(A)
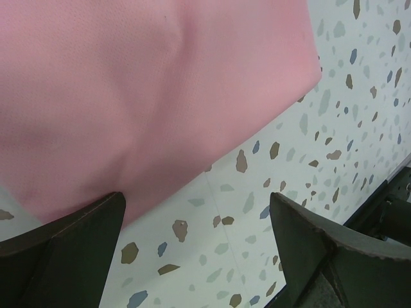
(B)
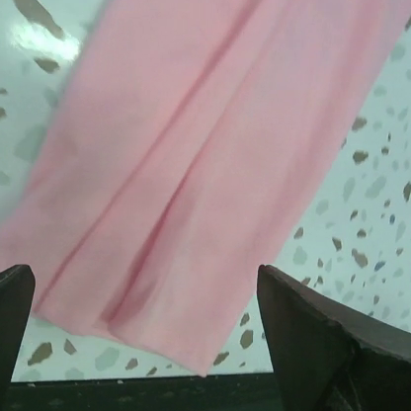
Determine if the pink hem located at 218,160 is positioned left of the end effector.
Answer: No
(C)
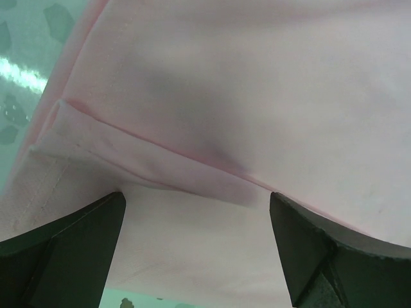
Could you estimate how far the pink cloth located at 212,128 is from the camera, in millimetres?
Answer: 146 mm
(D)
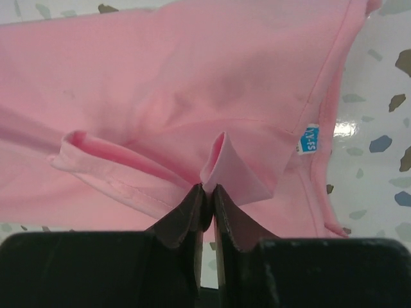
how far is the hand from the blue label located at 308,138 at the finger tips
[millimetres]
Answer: 96 mm
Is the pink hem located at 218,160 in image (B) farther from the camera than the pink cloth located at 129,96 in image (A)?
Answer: Yes
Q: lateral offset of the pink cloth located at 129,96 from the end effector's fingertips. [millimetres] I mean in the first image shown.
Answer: Left: 35 mm
